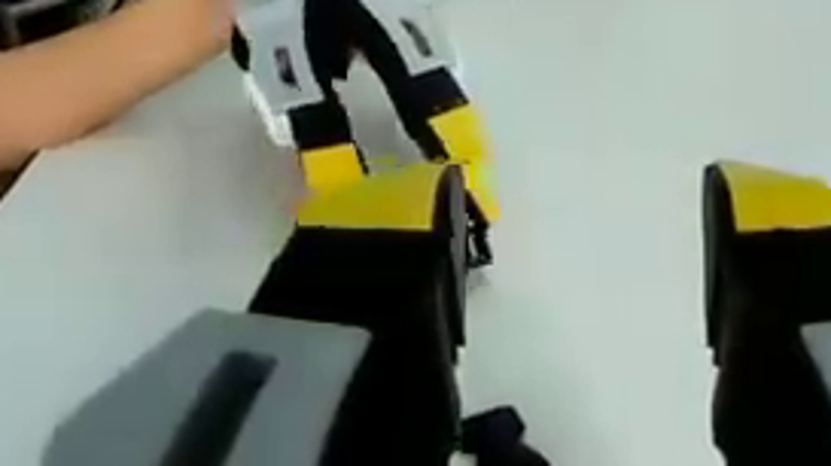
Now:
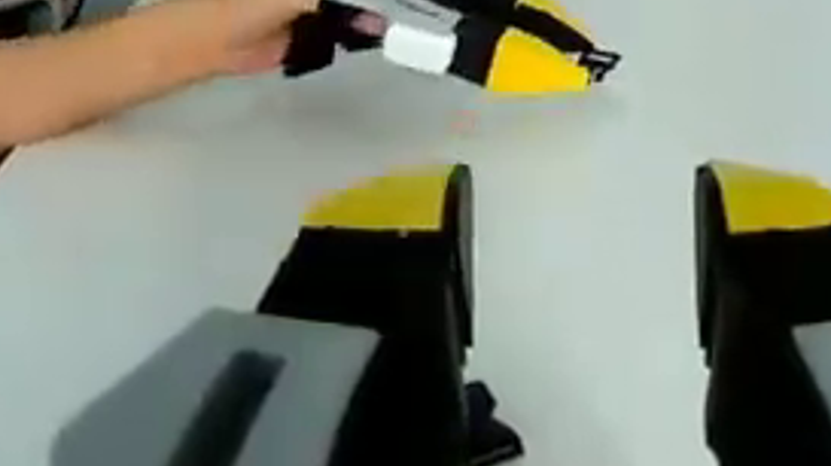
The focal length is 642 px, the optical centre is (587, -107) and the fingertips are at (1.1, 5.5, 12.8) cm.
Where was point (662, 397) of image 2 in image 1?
[673, 411]
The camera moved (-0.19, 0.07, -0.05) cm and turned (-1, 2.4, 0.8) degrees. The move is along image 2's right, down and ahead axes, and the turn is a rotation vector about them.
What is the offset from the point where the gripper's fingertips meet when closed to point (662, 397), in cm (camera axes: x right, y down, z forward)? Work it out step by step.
In image 1: (673, 411)
Lens distortion: too large to triangulate
Depth ~ 13.7 cm
Right of the camera ~ 2.1 cm
Down from the camera ~ 14.0 cm
Offset = (right, down, depth) - fingertips = (2.1, 14.0, 13.7) - (1.1, 5.5, 12.8) = (1.0, 8.5, 0.9) cm
Would closing now pinch that exact spot? no
